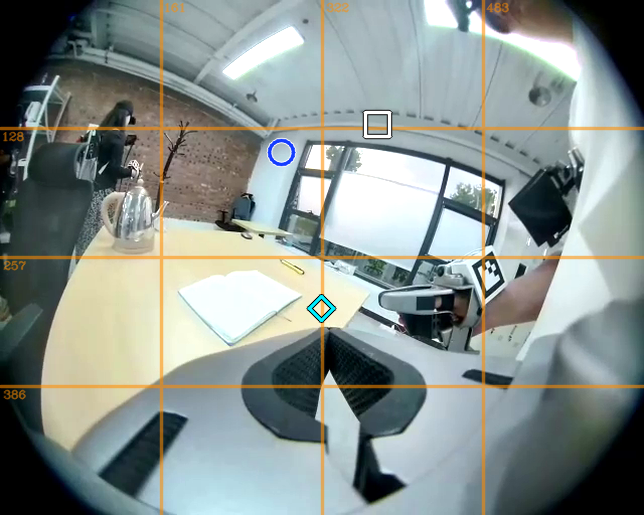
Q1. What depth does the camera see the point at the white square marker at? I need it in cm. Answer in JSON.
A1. {"answer_cm": 186}

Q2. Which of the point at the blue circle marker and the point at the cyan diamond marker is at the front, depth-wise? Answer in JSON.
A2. {"answer": "point at the cyan diamond marker"}

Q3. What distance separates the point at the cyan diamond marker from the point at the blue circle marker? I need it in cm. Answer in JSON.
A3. {"answer_cm": 352}

